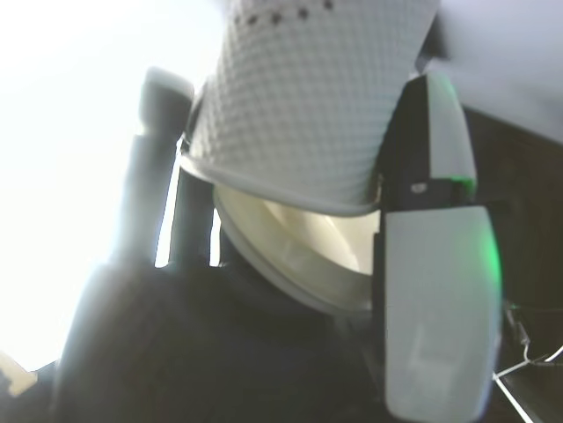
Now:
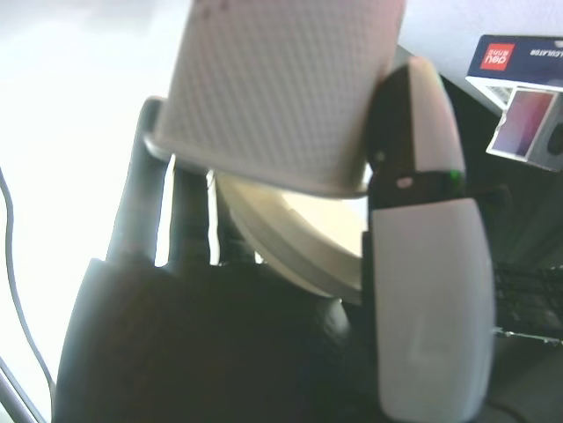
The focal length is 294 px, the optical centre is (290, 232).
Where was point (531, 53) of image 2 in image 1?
out of view
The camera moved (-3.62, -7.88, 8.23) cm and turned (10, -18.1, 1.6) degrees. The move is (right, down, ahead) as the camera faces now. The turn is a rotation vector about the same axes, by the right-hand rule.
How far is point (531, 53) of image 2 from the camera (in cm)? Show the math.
Same point in image 1: out of view, so can't triangulate
Depth ≈ 26.2 cm
